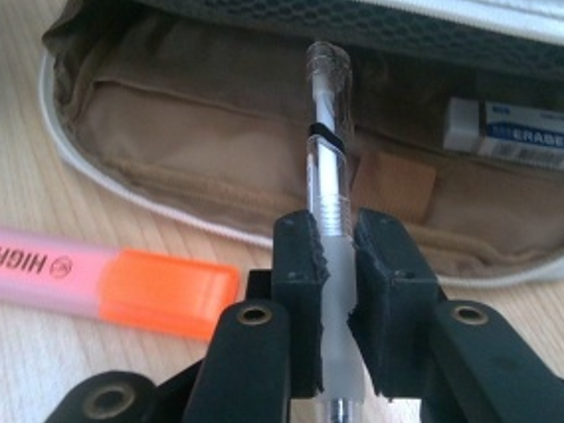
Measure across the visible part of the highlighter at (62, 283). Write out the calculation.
True size ≈ 2.3 cm
Edge pixels: (58, 310), (70, 242)
Size in the image = √((70 - 58)² + (310 - 242)²) = 69 px
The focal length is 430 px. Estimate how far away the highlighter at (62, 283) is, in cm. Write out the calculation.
Depth = focal length · true size / size in the image = 430 · 2.3 / 69 = 14.3 cm
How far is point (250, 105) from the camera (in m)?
0.170
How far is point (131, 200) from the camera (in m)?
0.150
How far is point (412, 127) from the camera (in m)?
0.158
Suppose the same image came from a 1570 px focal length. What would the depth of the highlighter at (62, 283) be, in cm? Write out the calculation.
Depth = focal length · true size / size in the image = 1570 · 2.3 / 69 = 52.3 cm
